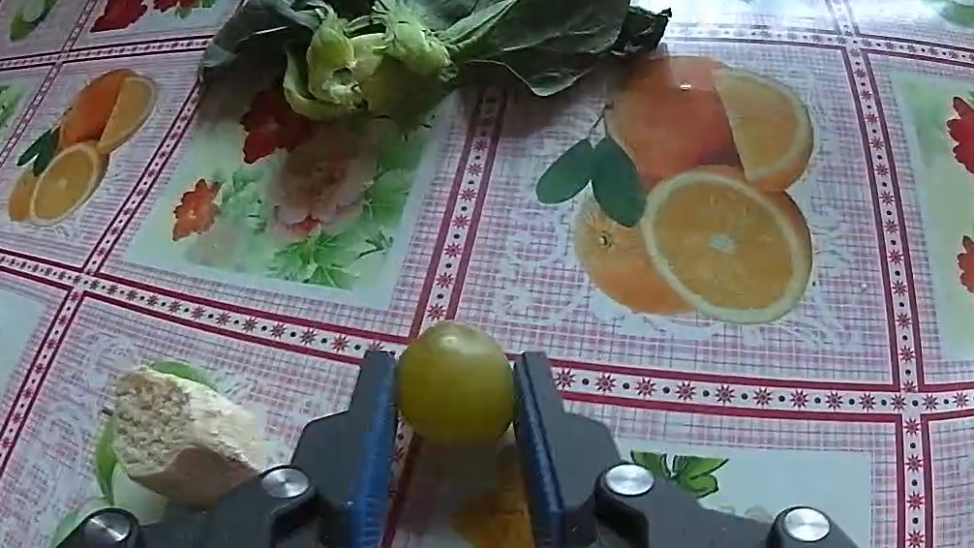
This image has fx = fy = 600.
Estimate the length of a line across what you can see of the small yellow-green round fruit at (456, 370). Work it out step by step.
Actual size ≈ 2.6 cm
Endpoints: (456, 321), (456, 446)
Size in pixels = 446 - 321 = 125 px
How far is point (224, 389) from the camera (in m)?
0.146
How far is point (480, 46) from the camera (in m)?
0.193
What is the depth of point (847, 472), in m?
0.103
